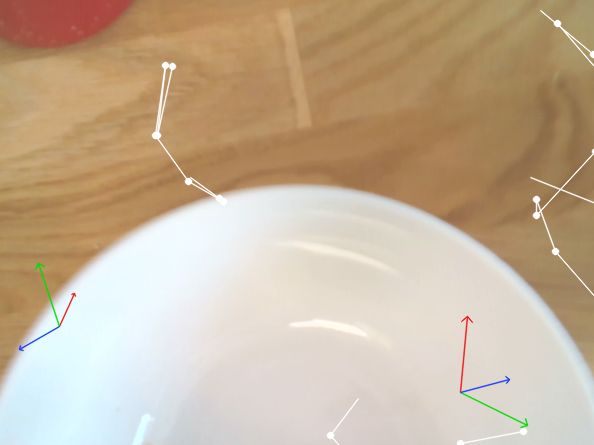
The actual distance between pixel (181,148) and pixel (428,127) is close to 91 millimetres.
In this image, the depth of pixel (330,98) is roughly 236 millimetres.
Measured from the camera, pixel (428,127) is 230 millimetres away.
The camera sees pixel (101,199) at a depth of 236 millimetres.
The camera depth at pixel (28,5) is 222 millimetres.
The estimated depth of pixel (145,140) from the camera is 240 millimetres.
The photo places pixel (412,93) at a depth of 234 millimetres.
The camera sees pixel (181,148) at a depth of 238 millimetres.
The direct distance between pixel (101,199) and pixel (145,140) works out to 27 millimetres.
